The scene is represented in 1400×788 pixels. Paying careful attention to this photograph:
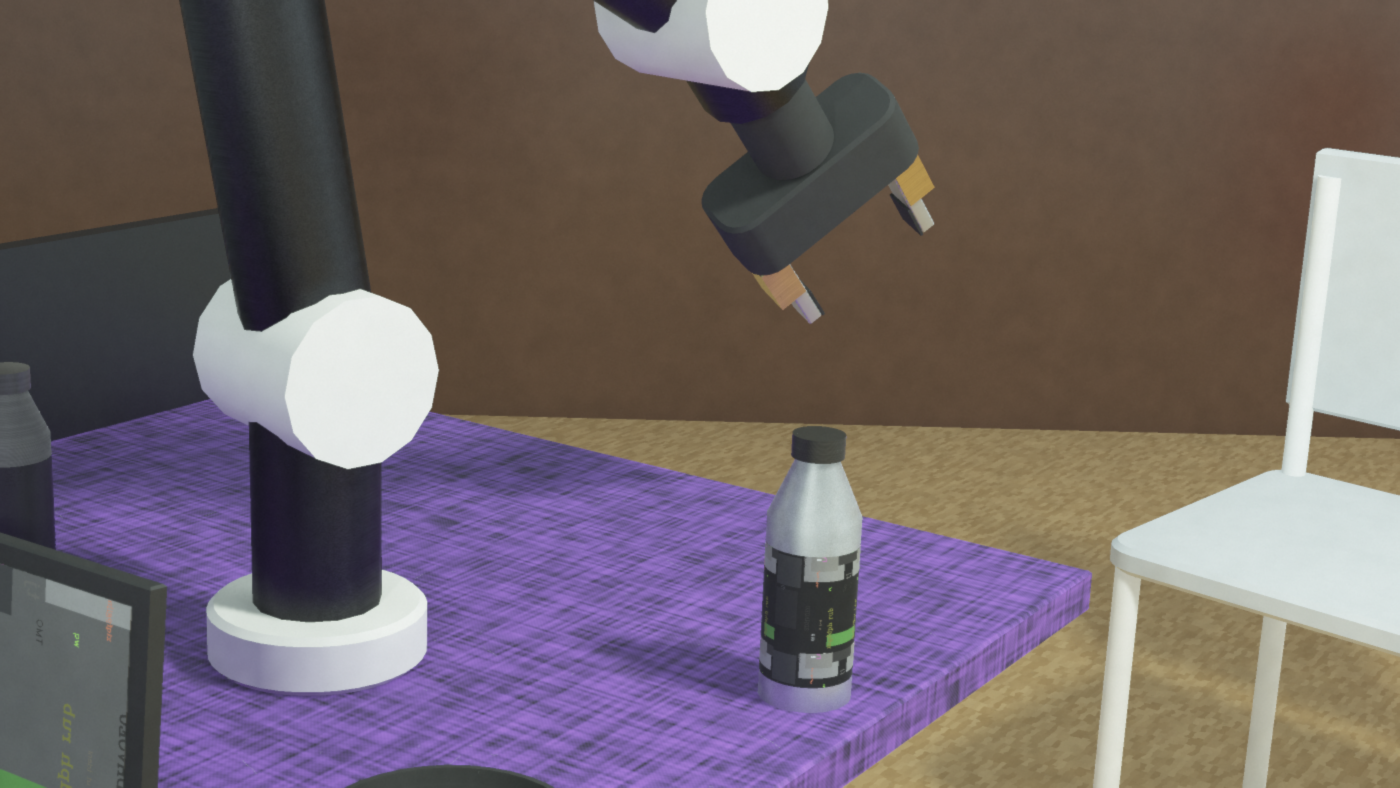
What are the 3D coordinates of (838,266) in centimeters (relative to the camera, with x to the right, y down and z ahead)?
(28.6, -26.3, 408.5)

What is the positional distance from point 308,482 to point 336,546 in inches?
1.63

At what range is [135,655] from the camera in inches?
28.16

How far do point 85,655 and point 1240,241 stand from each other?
3.67 metres

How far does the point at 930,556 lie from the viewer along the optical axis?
1.37m

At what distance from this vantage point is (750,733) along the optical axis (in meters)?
1.08

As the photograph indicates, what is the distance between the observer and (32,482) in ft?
4.01

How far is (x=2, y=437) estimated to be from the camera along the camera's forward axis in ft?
3.97

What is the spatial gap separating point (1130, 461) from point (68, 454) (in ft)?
9.30

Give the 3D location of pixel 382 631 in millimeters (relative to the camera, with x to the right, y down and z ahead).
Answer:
(-179, 134, 1114)

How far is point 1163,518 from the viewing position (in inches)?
86.54

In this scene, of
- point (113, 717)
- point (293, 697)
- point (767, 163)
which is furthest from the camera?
point (767, 163)

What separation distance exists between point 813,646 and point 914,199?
386 mm

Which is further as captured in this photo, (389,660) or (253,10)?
(389,660)

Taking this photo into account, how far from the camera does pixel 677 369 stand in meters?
4.13

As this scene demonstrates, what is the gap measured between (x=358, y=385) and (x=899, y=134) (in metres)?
0.42

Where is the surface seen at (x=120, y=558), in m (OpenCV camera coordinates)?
(-0.381, 0.108, 1.302)

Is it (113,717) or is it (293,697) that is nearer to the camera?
(113,717)

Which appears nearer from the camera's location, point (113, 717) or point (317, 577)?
point (113, 717)

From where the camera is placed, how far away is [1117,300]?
4.13 meters

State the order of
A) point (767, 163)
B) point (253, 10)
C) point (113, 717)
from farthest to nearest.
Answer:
point (767, 163)
point (253, 10)
point (113, 717)

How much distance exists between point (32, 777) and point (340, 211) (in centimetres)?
40.1

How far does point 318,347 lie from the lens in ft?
3.46
